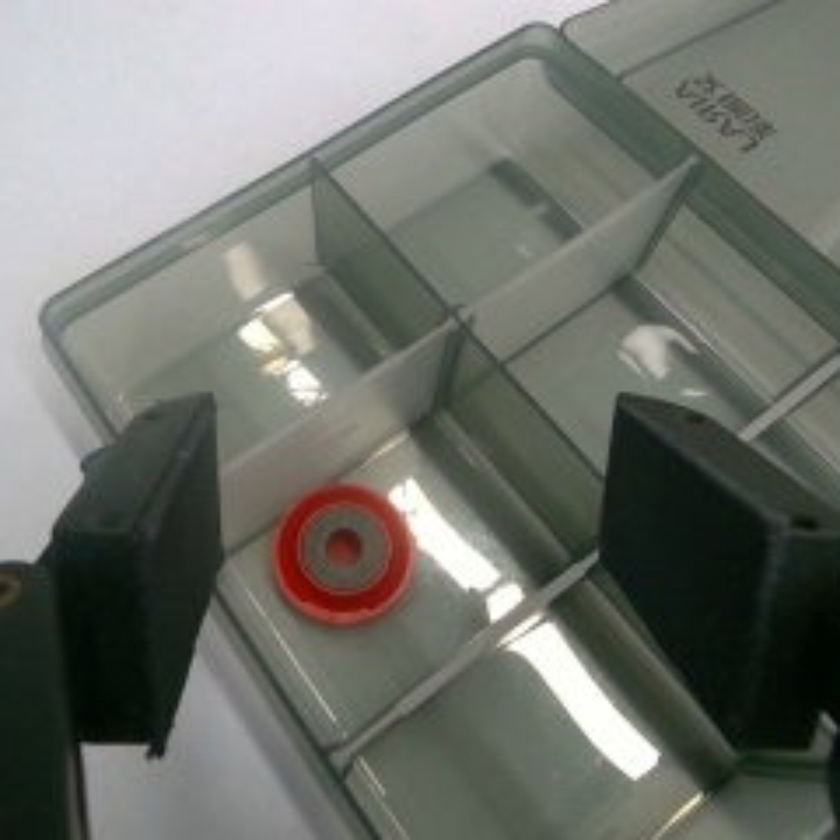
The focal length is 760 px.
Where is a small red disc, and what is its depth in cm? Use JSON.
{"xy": [344, 551], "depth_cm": 15.9}
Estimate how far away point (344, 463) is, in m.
0.17
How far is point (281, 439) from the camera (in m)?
0.13
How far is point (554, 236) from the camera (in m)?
0.20
